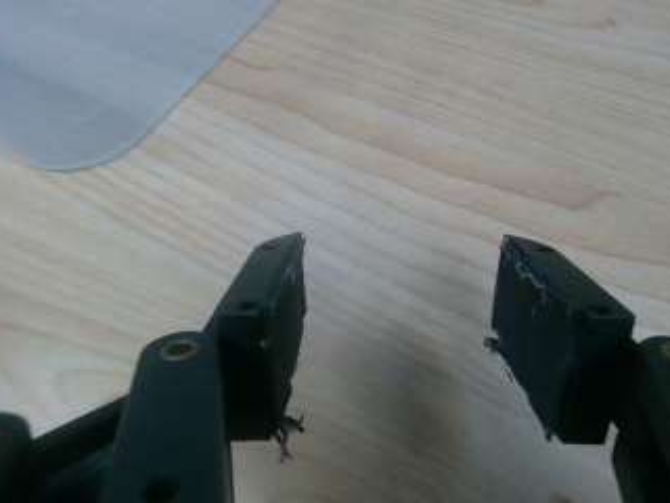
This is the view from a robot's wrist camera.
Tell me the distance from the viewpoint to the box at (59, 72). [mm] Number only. 184
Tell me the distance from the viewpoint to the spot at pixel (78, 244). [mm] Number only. 146
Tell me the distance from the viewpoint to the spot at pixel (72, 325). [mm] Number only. 132
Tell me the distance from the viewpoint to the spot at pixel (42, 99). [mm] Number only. 176
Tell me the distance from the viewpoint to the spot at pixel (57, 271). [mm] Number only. 141
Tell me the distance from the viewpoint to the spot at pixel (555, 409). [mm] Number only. 75
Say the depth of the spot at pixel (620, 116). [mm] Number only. 169
